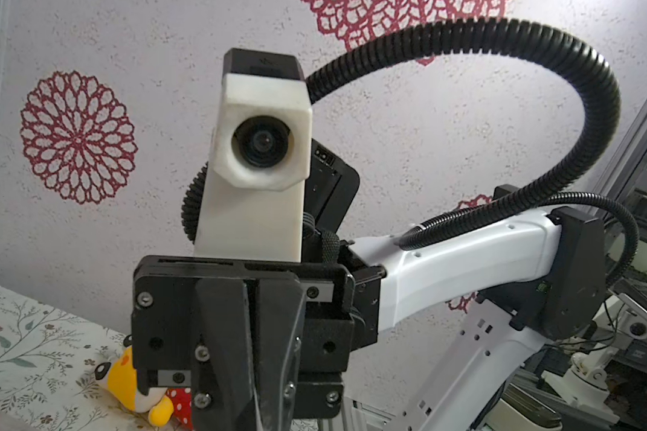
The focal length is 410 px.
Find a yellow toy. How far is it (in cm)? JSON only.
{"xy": [113, 374], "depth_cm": 56.3}
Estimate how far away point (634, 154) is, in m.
0.618
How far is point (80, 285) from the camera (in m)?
0.768
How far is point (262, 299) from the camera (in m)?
0.149
